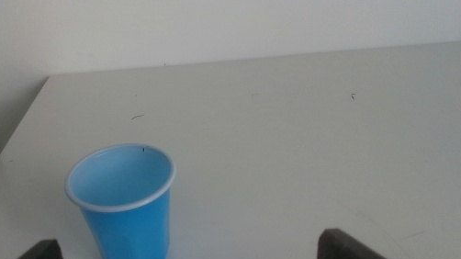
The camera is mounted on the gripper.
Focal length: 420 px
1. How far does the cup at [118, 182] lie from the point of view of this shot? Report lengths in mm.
Approximately 325 mm.
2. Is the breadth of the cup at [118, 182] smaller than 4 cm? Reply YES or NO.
NO
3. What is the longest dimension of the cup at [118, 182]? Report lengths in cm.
It's 9.4 cm long.
